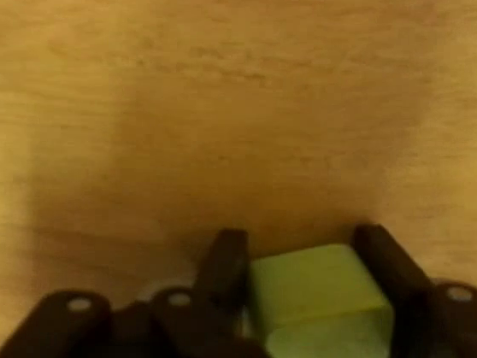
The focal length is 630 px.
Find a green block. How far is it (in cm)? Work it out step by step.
Location: (321, 313)
Opposite edges: (250, 321), (392, 326)
Size in the image = sqrt((392 - 250)^2 + (326 - 321)^2) = 142 px
True size ≈ 3.1 cm
Depth = focal length * true size / size in the image = 630 * 3.1 / 142 = 13.8 cm
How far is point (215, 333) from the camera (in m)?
0.110
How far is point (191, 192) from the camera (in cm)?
15.7
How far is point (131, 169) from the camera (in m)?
0.153
